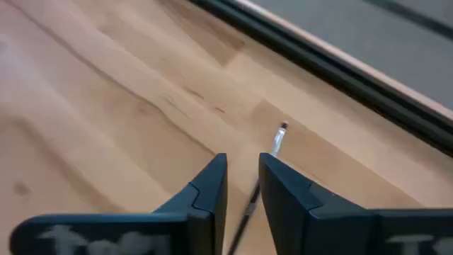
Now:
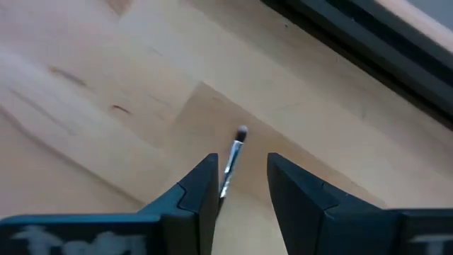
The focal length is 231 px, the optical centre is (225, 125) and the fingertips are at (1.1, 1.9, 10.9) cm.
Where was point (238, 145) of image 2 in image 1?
[282, 130]
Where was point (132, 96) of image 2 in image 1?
[226, 105]
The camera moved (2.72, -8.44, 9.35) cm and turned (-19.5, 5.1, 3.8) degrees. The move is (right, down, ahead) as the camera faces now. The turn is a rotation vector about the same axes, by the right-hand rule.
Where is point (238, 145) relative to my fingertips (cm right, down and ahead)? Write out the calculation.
In image 1: (282, 130)
Lens distortion: small
With the camera's turn undone = (282, 130) rotated by (19.5, -5.1, -3.8) degrees = (260, 46)
Shift in y = 46 - 145 = -99 px
Pixels from centre = 46 - 125 = -79 px
Depth = (focal length × move down - pixels from centre × move ahead) / shift = (231 × (-8.44) - (-79) × 9.35) / (-99) = (-1949.64 - (-738.65)) / (-99) = -1210.99 / (-99) = 12.2 cm
Right of the camera = (x - centre x) × depth / focal length = (238 - 225) × 12.2 / 231 = 0.7 cm
Down from the camera = (y - centre y) × depth / focal length = (145 - 125) × 12.2 / 231 = 1.1 cm
From the fingertips = (right, down, depth) - fingertips = (0.7, 1.1, 12.2) - (1.1, 1.9, 10.9) = (-0.4, -0.8, 1.3) cm
Would the fingertips close on that exact spot? maybe
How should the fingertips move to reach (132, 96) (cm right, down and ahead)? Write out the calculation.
In image 1: (226, 105)
Lens distortion: small
With the camera's turn undone = (226, 105) rotated by (19.5, -5.1, -3.8) degrees = (200, 20)
Shift in y = 20 - 96 = -76 px
Pixels from centre = 20 - 125 = -105 px
Depth = (focal length × move down - pixels from centre × move ahead) / shift = (231 × (-8.44) - (-105) × 9.35) / (-76) = (-1949.64 - (-981.75)) / (-76) = -967.89 / (-76) = 12.7 cm
Right of the camera = (x - centre x) × depth / focal length = (132 - 225) × 12.7 / 231 = -5.1 cm
Down from the camera = (y - centre y) × depth / focal length = (96 - 125) × 12.7 / 231 = -1.6 cm
From the fingertips = (right, down, depth) - fingertips = (-5.1, -1.6, 12.7) - (1.1, 1.9, 10.9) = (-6.2, -3.5, 1.8) cm
Would the fingertips close on that exact spot? no
